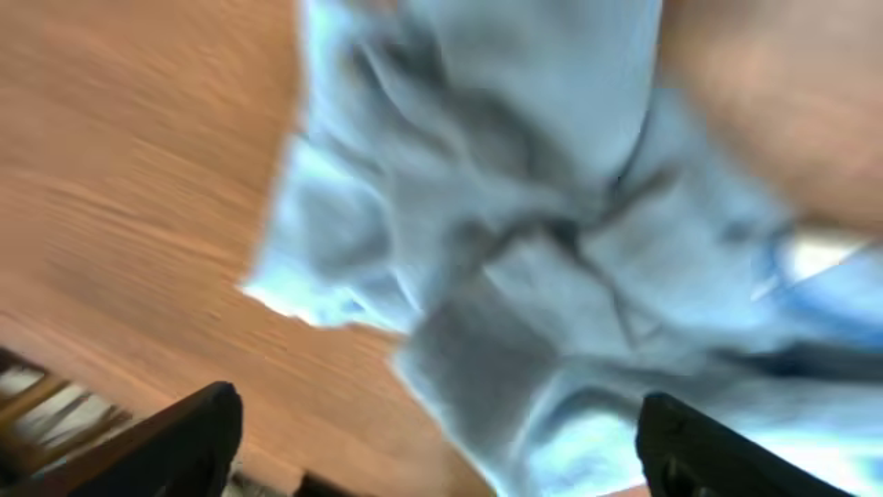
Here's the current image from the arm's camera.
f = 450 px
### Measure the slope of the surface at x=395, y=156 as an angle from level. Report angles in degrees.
9 degrees

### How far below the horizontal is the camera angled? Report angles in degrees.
52 degrees

